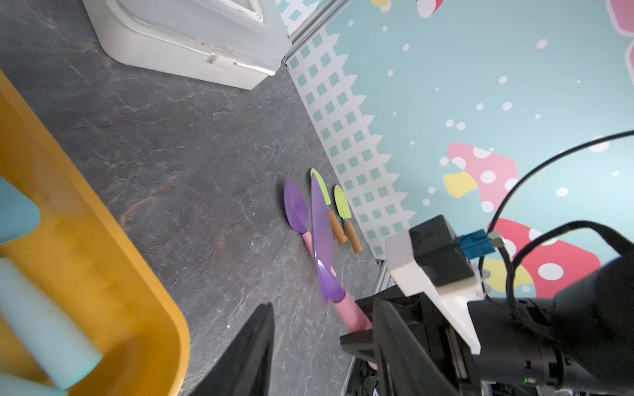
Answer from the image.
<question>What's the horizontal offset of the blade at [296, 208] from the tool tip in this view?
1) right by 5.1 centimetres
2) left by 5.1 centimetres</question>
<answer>2) left by 5.1 centimetres</answer>
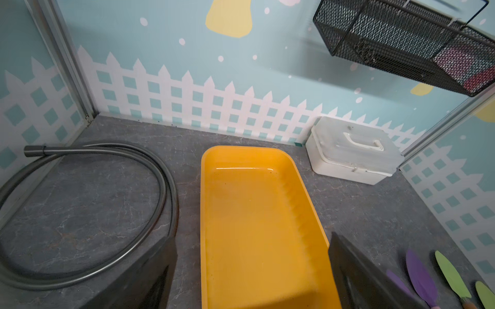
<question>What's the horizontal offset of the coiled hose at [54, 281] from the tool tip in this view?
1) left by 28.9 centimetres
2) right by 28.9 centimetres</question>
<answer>1) left by 28.9 centimetres</answer>
